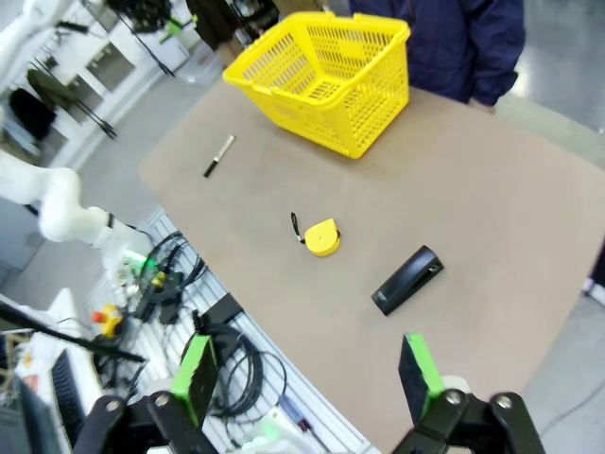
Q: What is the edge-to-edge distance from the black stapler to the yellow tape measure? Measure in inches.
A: 4.8in.
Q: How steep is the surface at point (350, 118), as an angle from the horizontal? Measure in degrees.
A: 79 deg.
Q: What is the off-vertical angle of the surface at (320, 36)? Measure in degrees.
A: 8 deg.
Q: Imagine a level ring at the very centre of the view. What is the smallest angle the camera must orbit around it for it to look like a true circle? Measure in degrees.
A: 39 deg.
